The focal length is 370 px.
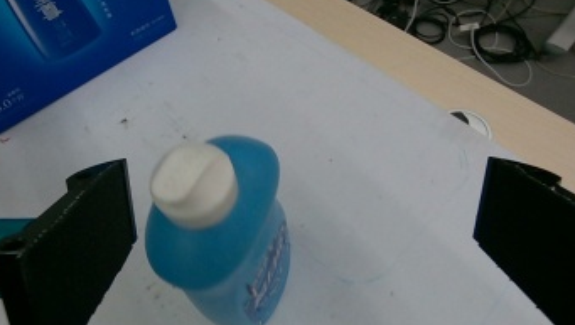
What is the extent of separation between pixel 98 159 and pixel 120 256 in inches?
12.59

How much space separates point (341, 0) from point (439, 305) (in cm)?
40.1

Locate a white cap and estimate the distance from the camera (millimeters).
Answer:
[193,184], 126 millimeters

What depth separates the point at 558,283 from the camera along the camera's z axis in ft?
0.252

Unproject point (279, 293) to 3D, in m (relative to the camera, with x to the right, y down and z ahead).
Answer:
(-0.007, 0.099, 0.279)

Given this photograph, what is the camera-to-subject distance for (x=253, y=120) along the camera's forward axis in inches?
15.17

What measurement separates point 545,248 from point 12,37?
43.4 centimetres

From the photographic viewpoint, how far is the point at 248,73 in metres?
0.421

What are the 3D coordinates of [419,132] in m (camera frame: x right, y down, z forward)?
(0.129, -0.030, 0.369)

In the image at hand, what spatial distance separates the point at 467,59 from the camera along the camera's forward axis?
134.1 centimetres

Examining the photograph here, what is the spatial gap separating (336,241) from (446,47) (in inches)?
50.54

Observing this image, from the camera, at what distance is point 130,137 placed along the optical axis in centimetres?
38.1

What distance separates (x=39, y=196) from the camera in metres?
0.349

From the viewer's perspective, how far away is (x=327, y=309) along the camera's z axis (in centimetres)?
29.0

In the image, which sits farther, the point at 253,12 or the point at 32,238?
the point at 253,12

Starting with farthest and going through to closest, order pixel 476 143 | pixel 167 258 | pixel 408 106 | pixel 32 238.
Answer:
pixel 408 106, pixel 476 143, pixel 167 258, pixel 32 238

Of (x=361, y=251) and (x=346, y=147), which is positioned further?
(x=346, y=147)

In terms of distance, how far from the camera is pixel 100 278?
0.080m
